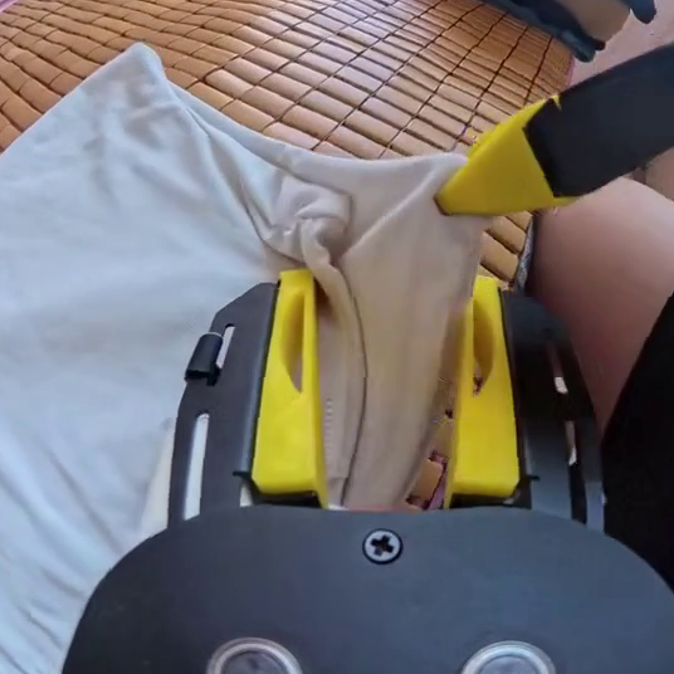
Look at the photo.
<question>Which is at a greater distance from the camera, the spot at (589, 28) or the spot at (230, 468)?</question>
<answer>Out of the spot at (589, 28) and the spot at (230, 468), the one further from the camera is the spot at (589, 28).</answer>
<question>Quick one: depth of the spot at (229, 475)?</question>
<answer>The picture puts the spot at (229, 475) at a depth of 7.0 centimeters.</answer>
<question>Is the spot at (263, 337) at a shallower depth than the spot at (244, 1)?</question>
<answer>Yes.</answer>
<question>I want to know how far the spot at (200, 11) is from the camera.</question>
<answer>Measured from the camera, the spot at (200, 11) is 28.3 centimeters away.</answer>
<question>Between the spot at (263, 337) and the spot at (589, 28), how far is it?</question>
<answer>In the real scene, the spot at (589, 28) and the spot at (263, 337) are separated by 63.9 centimeters, point to point.</answer>
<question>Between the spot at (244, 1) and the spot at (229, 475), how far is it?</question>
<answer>The spot at (244, 1) lies at a distance from the spot at (229, 475) of about 48.9 centimeters.</answer>
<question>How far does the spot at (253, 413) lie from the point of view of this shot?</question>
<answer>By my estimate, the spot at (253, 413) is 8.0 centimeters from the camera.</answer>
